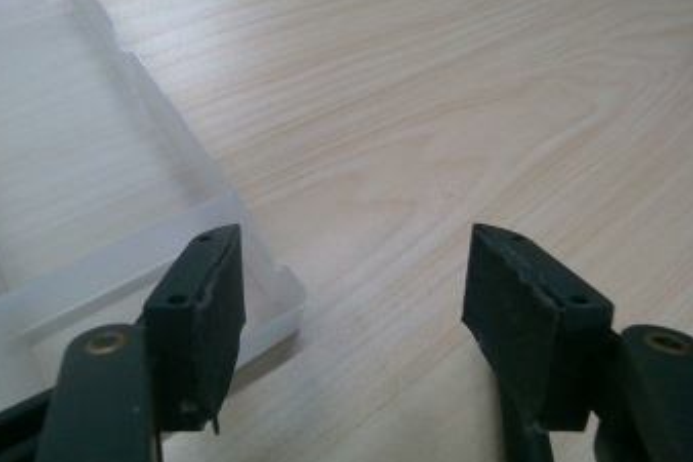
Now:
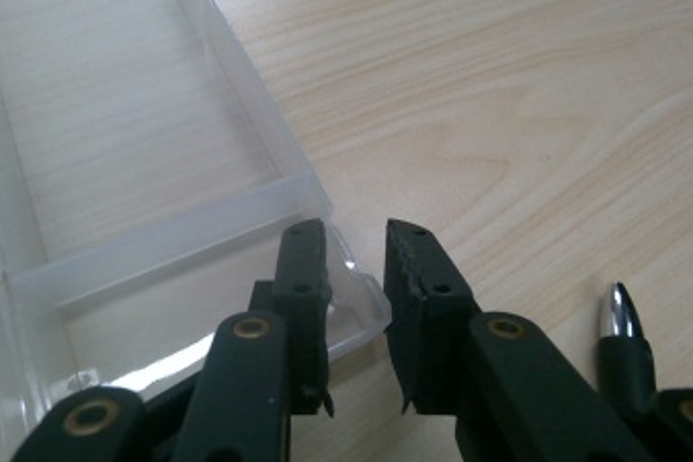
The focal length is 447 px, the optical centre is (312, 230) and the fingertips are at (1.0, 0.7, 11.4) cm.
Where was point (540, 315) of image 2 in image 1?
[444, 337]
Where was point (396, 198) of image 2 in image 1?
[314, 241]
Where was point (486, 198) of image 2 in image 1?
[395, 235]
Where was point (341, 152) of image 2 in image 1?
[265, 204]
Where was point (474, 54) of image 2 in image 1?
[383, 109]
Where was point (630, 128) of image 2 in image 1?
[522, 164]
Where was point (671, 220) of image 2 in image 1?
[560, 243]
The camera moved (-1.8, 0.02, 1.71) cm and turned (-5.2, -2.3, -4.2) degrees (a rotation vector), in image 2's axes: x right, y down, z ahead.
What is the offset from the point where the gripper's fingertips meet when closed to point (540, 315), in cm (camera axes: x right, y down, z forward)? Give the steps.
Match in image 1: (444, 337)
Lens distortion: small
With the camera's turn undone = (444, 337) rotated by (5.2, 2.3, 4.2) degrees = (454, 306)
Parallax in x = 454 - 540 = -86 px
Pixels from centre = 454 - 312 = 142 px
Depth = (focal length · move right - pixels from centre · move ahead) / parallax = (447 · (-1.8) - 142 · 1.71) / (-86) = (-804.6 - 242.82) / (-86) = -1047.42 / (-86) = 12.2 cm
Right of the camera = (x - centre x) · depth / focal length = (540 - 312) · 12.2 / 447 = 6.2 cm
Down from the camera = (y - centre y) · depth / focal length = (315 - 230) · 12.2 / 447 = 2.3 cm
Offset = (right, down, depth) - fingertips = (6.2, 2.3, 12.2) - (1.0, 0.7, 11.4) = (5.2, 1.6, 0.8) cm
Between the fingers? no
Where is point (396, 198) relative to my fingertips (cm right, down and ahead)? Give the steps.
Match in image 1: (314, 241)
Lens distortion: small
With the camera's turn undone = (314, 241) rotated by (5.2, 2.3, 4.2) degrees = (333, 201)
Parallax in x = 333 - 396 = -63 px
Pixels from centre = 333 - 312 = 21 px
Depth = (focal length · move right - pixels from centre · move ahead) / parallax = (447 · (-1.8) - 21 · 1.71) / (-63) = (-804.6 - 35.91) / (-63) = -840.51 / (-63) = 13.3 cm
Right of the camera = (x - centre x) · depth / focal length = (396 - 312) · 13.3 / 447 = 2.5 cm
Down from the camera = (y - centre y) · depth / focal length = (198 - 230) · 13.3 / 447 = -1.0 cm
Offset = (right, down, depth) - fingertips = (2.5, -1.0, 13.3) - (1.0, 0.7, 11.4) = (1.5, -1.7, 1.9) cm
Between the fingers? no
